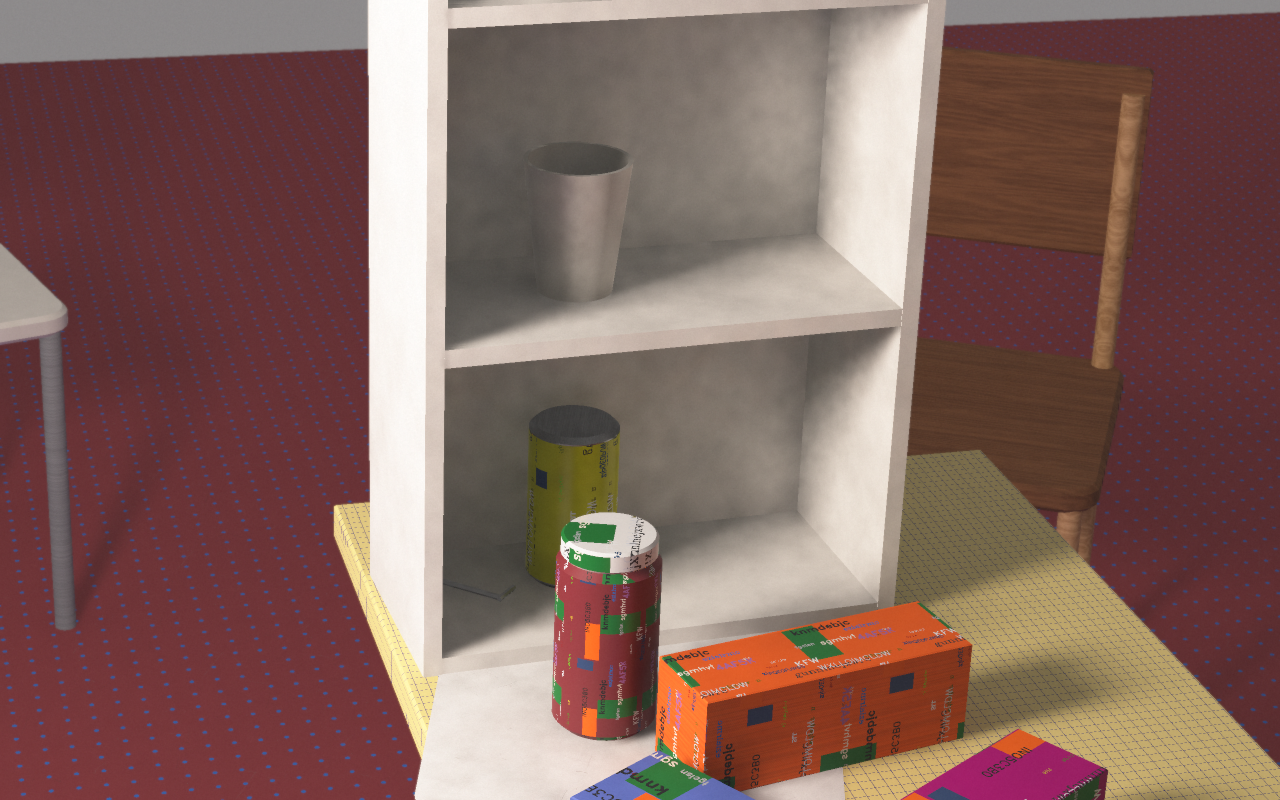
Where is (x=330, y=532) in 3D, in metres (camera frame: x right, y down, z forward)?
(-0.455, 0.195, 3.888)

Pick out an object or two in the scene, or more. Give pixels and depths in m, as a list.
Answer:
- can [567,478]: 1.891 m

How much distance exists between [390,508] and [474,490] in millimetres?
104

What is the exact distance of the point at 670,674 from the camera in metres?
1.711

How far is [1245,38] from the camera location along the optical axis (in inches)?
260.14

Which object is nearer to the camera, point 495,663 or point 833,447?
point 495,663

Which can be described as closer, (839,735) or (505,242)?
(839,735)

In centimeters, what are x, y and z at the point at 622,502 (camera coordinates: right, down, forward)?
(-1.3, 7.8, 201.4)

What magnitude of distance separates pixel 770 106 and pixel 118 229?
3.296 metres

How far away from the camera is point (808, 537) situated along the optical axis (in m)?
2.025

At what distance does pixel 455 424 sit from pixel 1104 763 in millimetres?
530

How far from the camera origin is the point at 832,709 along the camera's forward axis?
5.638 ft

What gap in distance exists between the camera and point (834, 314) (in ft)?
5.987

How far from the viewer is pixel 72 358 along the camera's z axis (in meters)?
4.450

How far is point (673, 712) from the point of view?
171.6 cm

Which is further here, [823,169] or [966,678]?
[823,169]

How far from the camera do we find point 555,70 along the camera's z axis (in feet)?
6.096

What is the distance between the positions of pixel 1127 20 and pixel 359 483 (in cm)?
333.8
